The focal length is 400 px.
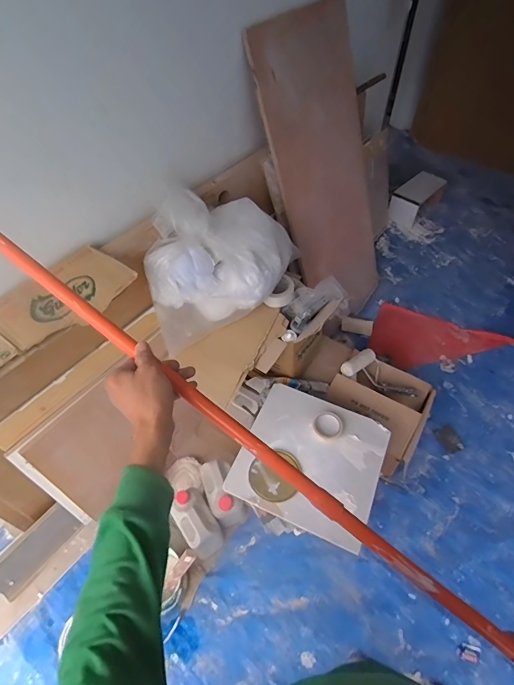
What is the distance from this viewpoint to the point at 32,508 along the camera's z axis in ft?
4.351

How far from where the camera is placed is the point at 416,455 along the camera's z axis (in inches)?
64.70

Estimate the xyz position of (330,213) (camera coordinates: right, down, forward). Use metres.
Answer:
(0.353, -0.615, 1.907)

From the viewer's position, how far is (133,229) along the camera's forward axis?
119.7 cm

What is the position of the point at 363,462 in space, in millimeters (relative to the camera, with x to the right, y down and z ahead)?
(334, 376, 1253)

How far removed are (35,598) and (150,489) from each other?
1.347 metres

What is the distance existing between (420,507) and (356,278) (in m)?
1.173

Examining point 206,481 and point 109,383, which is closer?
point 109,383

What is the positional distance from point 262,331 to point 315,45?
3.311 feet

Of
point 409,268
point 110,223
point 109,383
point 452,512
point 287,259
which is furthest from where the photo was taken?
point 409,268

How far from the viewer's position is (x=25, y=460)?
45.84 inches

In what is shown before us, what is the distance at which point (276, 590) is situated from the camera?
1.344 meters

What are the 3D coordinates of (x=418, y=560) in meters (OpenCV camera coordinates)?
(0.559, 0.757, 1.384)

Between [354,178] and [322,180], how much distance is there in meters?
0.282

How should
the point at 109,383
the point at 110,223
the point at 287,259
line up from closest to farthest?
the point at 109,383 → the point at 110,223 → the point at 287,259

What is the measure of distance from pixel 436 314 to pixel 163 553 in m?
2.042

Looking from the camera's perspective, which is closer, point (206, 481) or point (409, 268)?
point (206, 481)

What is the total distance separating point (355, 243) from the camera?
2.103m

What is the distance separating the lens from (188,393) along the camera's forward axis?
19.74 inches

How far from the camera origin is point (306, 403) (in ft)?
4.419

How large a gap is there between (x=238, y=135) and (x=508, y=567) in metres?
1.771

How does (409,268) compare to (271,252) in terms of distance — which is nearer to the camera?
(271,252)

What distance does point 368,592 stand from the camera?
1319 mm
